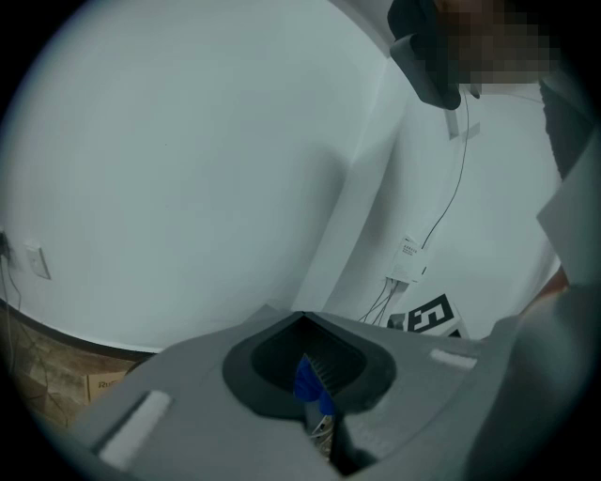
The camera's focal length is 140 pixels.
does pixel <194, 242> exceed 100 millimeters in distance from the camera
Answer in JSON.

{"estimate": true}

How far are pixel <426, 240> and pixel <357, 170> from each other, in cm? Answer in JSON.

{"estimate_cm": 58.9}

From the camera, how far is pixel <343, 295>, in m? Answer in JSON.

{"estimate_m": 0.486}

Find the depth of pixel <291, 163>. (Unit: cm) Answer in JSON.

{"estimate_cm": 29.7}

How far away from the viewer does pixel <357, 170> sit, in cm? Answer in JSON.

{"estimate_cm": 36.4}

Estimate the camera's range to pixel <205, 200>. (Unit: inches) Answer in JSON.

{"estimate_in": 9.5}

